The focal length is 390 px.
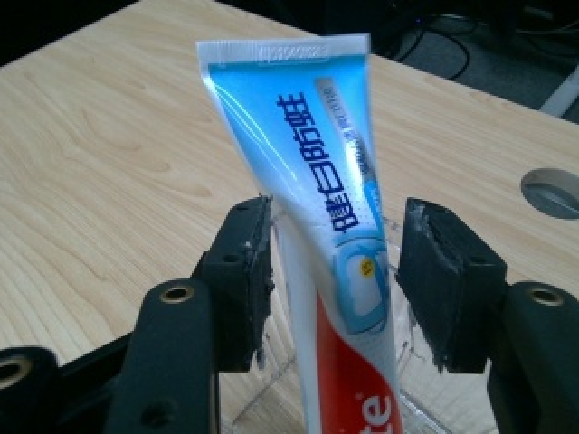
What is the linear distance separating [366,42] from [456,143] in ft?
0.739

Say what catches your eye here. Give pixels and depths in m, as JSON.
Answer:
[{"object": "tube", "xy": [312, 136], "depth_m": 0.094}, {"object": "grey disc", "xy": [558, 192], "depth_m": 0.278}]

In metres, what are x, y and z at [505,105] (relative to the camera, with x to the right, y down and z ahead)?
(0.190, -0.098, 0.336)

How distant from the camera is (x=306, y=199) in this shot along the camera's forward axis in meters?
0.092

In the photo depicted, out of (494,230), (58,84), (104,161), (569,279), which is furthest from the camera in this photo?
(58,84)

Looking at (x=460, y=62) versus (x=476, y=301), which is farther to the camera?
(x=460, y=62)

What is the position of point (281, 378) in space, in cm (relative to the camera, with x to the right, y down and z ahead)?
(-0.4, 8.8, 21.3)

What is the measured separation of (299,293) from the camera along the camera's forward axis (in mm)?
101

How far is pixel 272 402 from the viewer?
0.678 ft

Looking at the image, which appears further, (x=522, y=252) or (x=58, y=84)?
(x=58, y=84)

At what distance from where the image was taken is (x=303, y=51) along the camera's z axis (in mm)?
105

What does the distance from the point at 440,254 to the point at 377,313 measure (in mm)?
23

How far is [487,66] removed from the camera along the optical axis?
4.658 ft

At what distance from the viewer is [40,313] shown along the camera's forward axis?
0.836 ft

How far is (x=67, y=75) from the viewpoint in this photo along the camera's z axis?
43.0cm

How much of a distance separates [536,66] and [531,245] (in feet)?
4.849

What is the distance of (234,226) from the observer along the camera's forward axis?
0.089 metres
